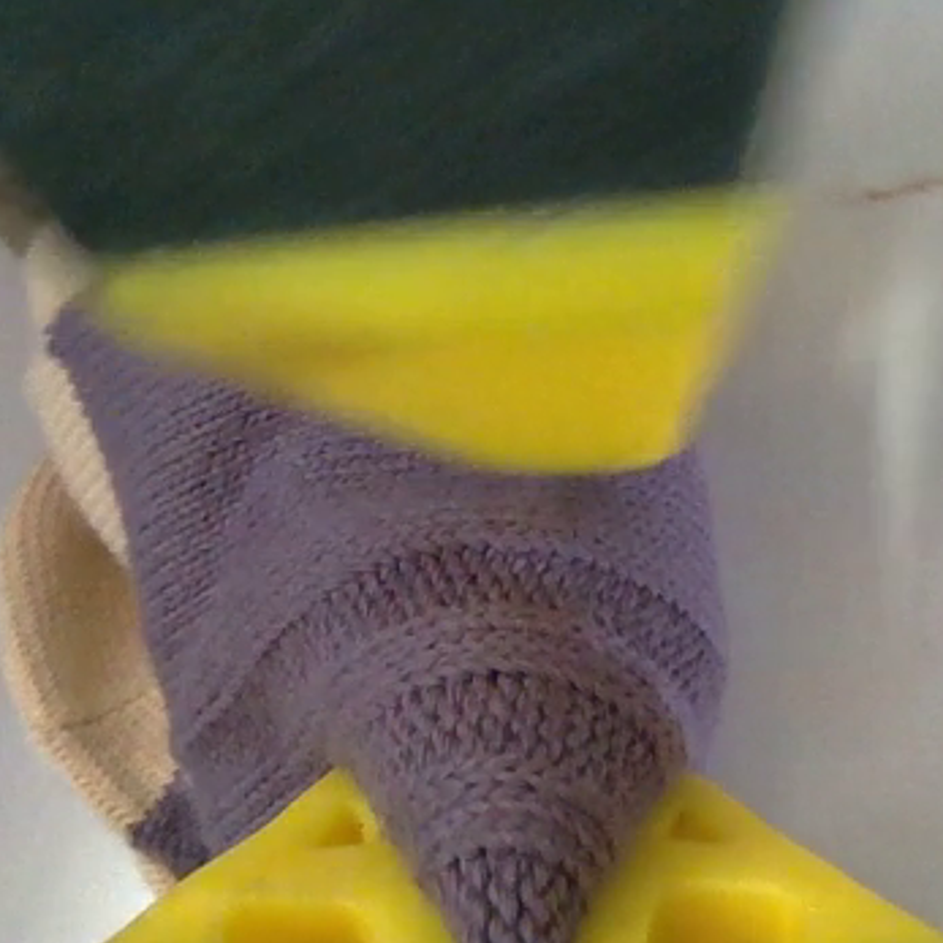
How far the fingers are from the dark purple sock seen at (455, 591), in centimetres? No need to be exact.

Approximately 3 cm

